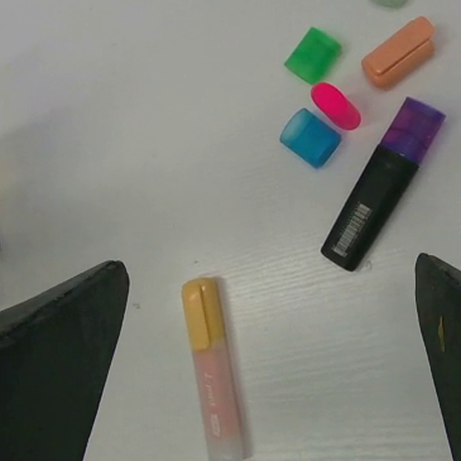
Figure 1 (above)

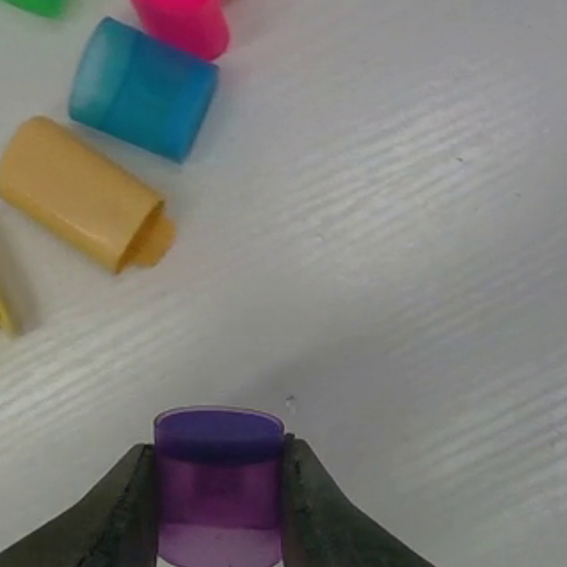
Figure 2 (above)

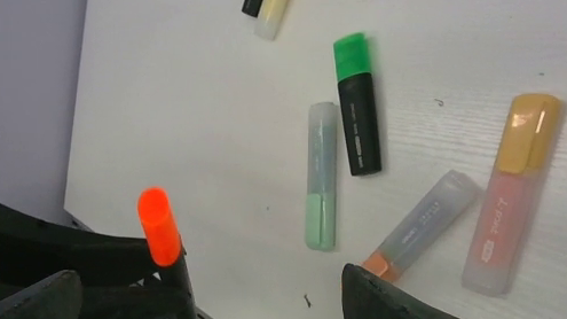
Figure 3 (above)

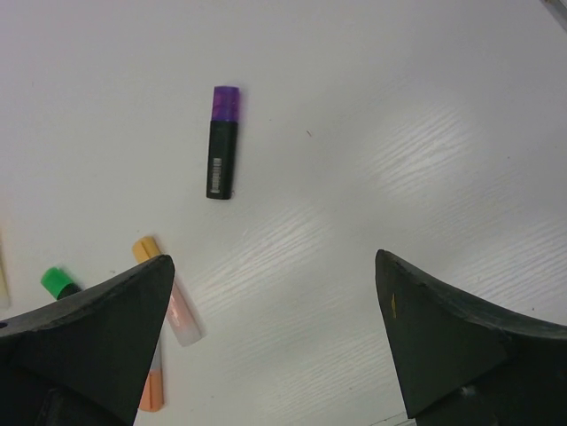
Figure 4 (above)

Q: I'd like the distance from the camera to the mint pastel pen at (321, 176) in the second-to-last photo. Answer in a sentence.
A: It's about 356 millimetres away.
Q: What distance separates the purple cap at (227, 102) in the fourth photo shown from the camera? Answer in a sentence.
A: The purple cap at (227, 102) in the fourth photo shown sits about 319 millimetres away.
